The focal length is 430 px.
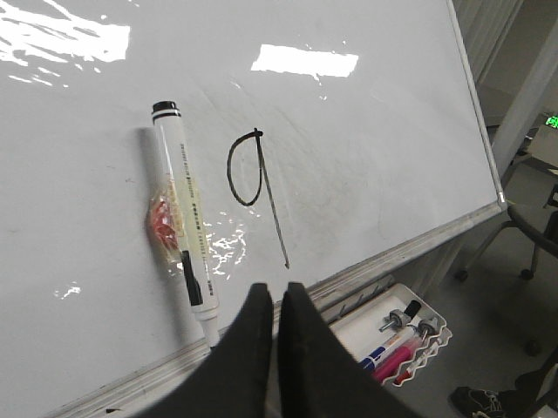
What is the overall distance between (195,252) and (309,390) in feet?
0.541

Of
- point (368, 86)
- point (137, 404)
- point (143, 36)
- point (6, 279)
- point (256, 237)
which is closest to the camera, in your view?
point (6, 279)

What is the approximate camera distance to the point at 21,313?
18.9 cm

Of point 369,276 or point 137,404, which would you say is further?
point 369,276

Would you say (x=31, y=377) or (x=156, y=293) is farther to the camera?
(x=156, y=293)

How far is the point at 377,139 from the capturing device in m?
0.438

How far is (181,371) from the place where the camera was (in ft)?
0.769

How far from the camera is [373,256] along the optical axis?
0.394 meters

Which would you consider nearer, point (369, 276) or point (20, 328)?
point (20, 328)

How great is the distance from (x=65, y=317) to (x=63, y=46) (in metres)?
0.134

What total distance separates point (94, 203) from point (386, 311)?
49.8 cm

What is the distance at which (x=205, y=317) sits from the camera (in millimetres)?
223

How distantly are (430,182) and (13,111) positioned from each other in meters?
0.434

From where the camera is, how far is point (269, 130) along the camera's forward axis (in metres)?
0.323

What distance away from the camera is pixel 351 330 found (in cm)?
55.9

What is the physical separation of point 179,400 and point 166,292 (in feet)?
0.598

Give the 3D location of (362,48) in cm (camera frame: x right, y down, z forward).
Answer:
(8.5, -14.8, 44.4)

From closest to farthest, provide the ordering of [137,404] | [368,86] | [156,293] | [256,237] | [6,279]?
1. [6,279]
2. [137,404]
3. [156,293]
4. [256,237]
5. [368,86]

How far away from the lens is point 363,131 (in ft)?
1.379

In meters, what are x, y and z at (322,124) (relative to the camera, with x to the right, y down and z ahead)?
(0.037, -0.059, 0.373)

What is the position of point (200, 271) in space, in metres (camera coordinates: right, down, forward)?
(-0.041, 0.042, 0.224)

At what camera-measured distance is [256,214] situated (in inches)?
11.73

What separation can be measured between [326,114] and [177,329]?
22.4 cm
